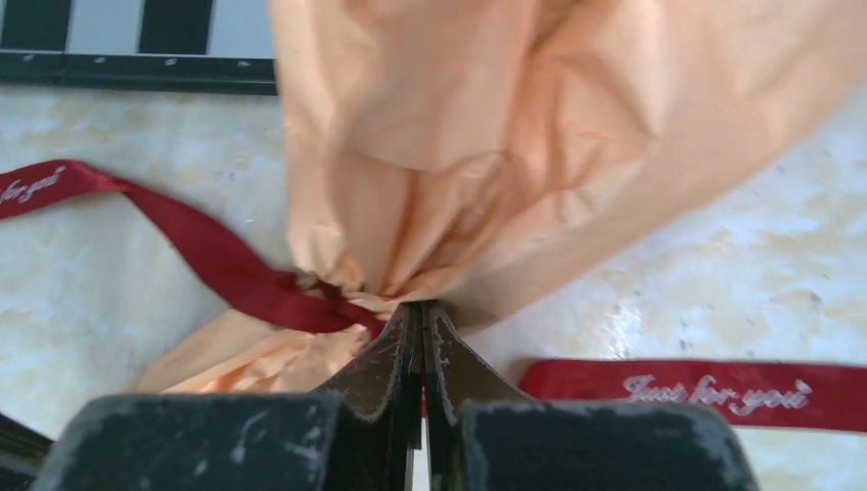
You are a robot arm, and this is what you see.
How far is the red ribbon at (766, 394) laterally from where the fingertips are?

Right 13.3 cm

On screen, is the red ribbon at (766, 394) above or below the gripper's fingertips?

Below

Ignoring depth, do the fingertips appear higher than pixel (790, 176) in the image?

No

